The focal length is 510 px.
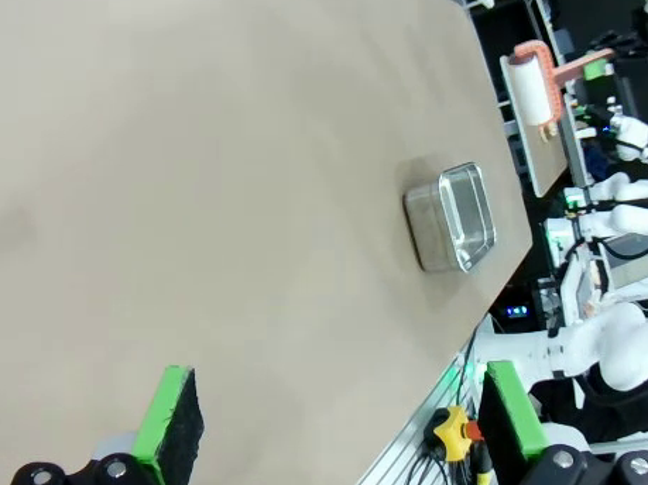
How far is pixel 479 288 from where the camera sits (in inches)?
31.31

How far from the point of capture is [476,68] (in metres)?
1.070

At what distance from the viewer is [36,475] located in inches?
3.56

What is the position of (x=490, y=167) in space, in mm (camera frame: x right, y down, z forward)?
(335, -152, 988)

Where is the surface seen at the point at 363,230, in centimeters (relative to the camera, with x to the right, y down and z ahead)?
(4.1, -1.2, 53.4)

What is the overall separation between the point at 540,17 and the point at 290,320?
4.500 meters

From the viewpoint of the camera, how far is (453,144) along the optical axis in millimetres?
825

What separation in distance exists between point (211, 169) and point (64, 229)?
0.427ft

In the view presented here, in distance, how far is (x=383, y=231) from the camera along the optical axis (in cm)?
56.7

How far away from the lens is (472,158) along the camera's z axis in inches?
34.93

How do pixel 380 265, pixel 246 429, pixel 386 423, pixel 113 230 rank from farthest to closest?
1. pixel 380 265
2. pixel 386 423
3. pixel 246 429
4. pixel 113 230

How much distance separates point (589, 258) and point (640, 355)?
1.840 metres

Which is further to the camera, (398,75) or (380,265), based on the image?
(398,75)

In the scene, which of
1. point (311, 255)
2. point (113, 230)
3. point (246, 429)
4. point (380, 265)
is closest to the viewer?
point (113, 230)

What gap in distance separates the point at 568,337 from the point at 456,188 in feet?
1.790

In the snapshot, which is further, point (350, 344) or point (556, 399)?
point (556, 399)

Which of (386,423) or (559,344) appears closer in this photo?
(386,423)

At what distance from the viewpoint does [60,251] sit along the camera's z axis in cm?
26.2

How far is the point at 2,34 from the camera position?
243 millimetres

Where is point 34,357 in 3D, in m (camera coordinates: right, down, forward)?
(-0.153, 0.061, 0.237)

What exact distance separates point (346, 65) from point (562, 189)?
7.830 ft

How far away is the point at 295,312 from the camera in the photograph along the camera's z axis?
1.375ft

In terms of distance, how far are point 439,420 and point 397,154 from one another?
526 mm
